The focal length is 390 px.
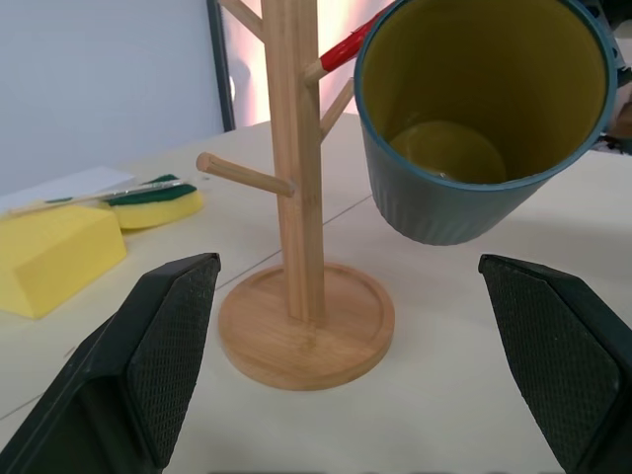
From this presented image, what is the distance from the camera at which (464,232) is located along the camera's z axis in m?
0.147

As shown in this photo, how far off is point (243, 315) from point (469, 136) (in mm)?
186

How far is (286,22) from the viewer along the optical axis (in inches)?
7.04

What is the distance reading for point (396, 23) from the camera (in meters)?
0.117

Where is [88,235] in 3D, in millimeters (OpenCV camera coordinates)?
(-199, -3, 338)

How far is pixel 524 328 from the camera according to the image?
0.082 meters

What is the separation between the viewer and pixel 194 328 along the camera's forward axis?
0.083 m

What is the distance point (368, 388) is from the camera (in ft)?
0.784

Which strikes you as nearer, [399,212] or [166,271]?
[166,271]

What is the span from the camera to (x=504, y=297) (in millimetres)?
92

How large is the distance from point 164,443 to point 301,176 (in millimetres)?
163

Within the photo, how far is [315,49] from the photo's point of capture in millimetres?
191

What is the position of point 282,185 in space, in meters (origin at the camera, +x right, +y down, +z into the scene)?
(-0.018, -0.029, 0.208)

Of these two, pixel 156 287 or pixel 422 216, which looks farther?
pixel 422 216

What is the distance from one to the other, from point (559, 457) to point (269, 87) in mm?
188

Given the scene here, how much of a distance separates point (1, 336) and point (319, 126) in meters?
0.289

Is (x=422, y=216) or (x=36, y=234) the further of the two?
(x=36, y=234)

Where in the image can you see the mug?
(484,118)
